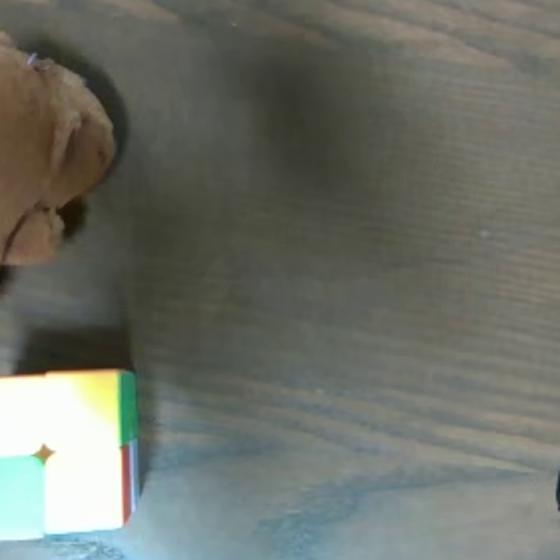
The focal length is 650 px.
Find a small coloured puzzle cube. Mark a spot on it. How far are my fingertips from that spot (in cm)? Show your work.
Where the fingertips would meet: at (240, 453), depth ≈ 9.5 cm
Small coloured puzzle cube: at (52, 449), depth ≈ 20.5 cm
Forward = object depth - fingertip depth = 20.5 - 9.5 = 11.0 cm
Right of the fingertips ≈ -6.1 cm
Down from the fingertips ≈ 3.8 cm
Distance = sqrt(forward^2 + right^2 + down^2) = sqrt(11.0^2 + (-6.1)^2 + 3.8^2) = 13.1 cm
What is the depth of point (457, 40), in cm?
30.8
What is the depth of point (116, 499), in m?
0.20
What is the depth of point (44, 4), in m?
0.30
